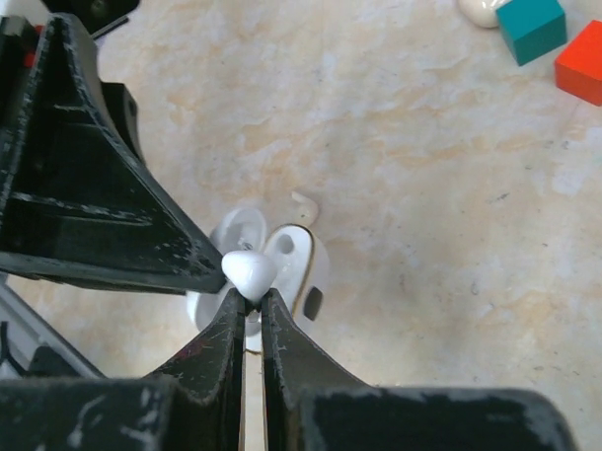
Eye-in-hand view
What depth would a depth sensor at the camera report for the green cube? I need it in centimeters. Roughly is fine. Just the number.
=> 23
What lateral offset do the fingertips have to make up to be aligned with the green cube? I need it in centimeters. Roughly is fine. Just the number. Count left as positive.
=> -15
